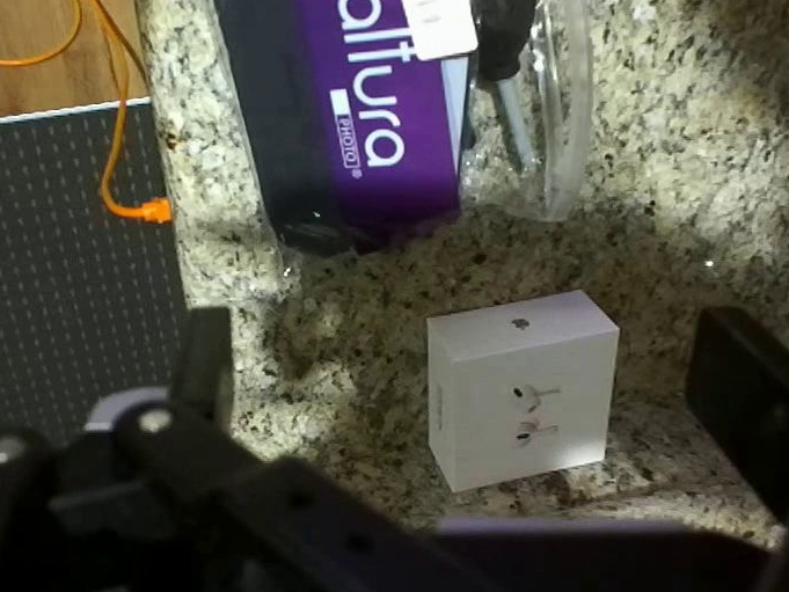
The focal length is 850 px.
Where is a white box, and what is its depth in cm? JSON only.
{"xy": [520, 355], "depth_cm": 47.4}
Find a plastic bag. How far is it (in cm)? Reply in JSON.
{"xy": [392, 148], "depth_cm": 38.4}
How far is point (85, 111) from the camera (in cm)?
126.9
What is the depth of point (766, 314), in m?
0.563
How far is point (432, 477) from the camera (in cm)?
52.8
